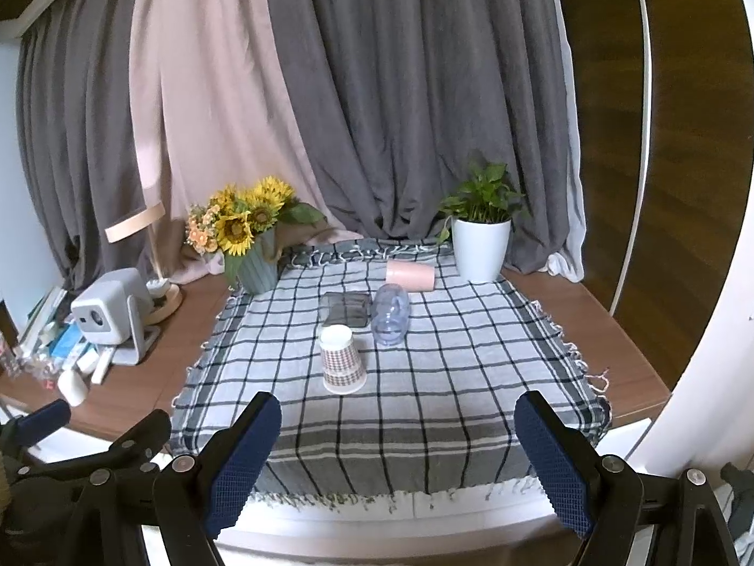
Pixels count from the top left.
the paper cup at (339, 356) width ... 59mm
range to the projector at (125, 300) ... 529mm
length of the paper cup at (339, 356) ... 109mm
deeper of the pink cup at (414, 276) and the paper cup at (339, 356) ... The pink cup
